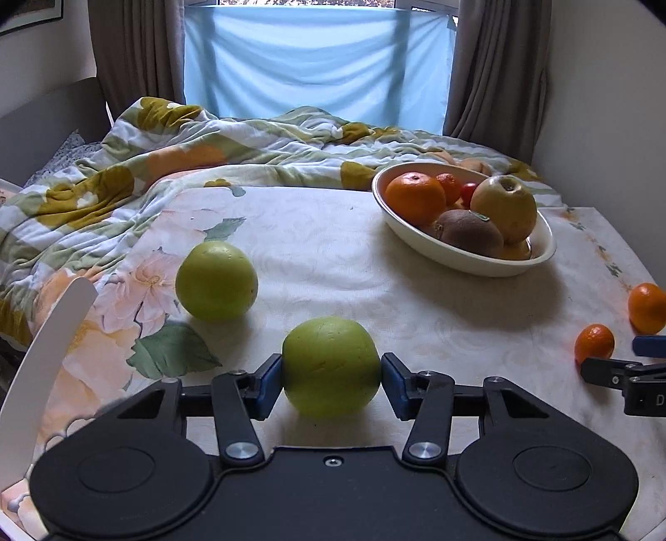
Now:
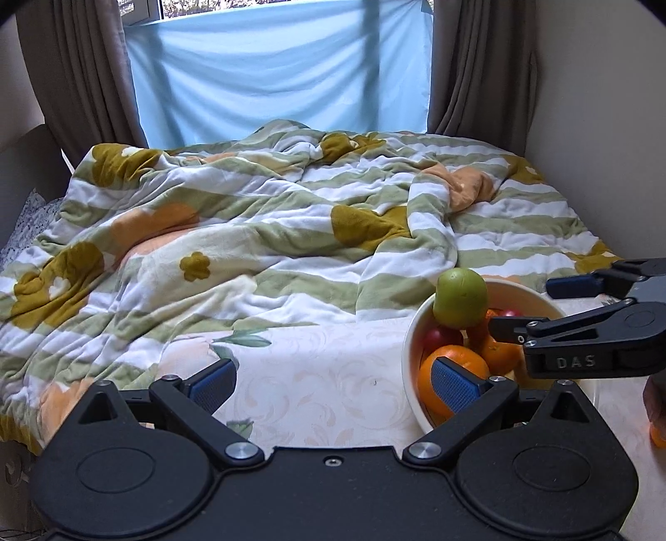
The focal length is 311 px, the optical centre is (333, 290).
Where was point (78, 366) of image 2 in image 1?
[89, 258]
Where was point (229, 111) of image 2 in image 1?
[265, 95]
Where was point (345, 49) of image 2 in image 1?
[375, 53]
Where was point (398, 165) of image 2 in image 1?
[407, 149]
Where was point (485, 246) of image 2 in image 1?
hidden
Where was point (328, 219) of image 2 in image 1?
[338, 168]
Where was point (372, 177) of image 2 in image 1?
[383, 155]
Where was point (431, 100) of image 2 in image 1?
[448, 108]
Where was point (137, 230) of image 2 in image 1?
[170, 162]
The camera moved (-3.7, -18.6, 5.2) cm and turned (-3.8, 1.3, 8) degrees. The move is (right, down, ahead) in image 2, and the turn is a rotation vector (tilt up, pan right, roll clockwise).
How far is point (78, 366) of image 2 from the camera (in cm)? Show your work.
Same point in image 1: (89, 258)
Lens distortion: too large to triangulate
Depth by eye ≈ 46.4 cm
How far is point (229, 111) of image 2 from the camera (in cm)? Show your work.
Same point in image 1: (265, 95)
Lens distortion: too large to triangulate
Depth by eye ≈ 113.5 cm
